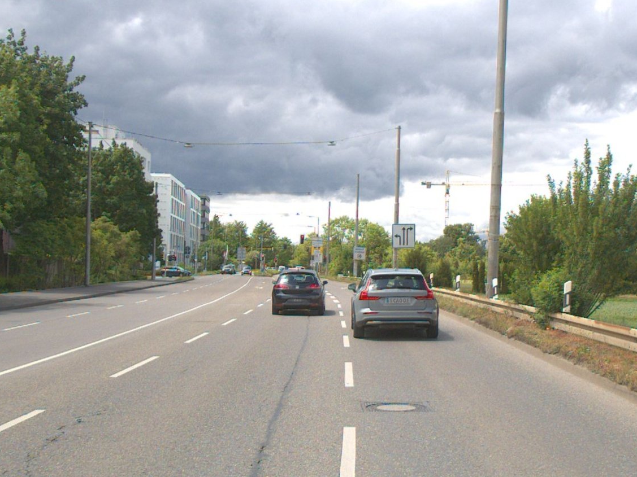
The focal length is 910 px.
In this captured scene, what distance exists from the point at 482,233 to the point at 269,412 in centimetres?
1742

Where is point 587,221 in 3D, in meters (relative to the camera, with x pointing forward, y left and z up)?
(16.79, -4.97, 0.30)

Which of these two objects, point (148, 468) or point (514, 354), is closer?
point (148, 468)

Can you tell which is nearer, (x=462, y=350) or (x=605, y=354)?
(x=605, y=354)

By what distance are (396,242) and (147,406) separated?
49968 millimetres

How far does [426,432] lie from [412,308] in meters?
10.2

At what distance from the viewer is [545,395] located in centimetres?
1068

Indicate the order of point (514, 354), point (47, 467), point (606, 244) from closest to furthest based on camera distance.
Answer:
point (47, 467) < point (514, 354) < point (606, 244)

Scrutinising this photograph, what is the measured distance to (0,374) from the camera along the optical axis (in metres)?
12.8

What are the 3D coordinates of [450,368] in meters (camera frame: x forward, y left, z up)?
(13.62, -1.98, -1.87)

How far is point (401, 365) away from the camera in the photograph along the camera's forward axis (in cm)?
1412

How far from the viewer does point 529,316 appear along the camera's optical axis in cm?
1970

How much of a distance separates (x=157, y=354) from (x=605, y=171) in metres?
8.79

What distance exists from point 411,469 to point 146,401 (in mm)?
4389

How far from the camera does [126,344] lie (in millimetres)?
17871

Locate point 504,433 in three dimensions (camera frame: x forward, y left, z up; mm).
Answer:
(8440, -1737, -1737)

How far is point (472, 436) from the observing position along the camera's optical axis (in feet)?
27.0

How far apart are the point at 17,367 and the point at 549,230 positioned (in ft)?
38.5

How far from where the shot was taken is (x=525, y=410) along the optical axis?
974 centimetres

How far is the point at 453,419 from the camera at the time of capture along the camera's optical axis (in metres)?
9.27

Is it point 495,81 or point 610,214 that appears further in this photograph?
point 495,81

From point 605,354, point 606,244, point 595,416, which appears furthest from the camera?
point 606,244

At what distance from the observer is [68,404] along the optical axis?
1000 centimetres
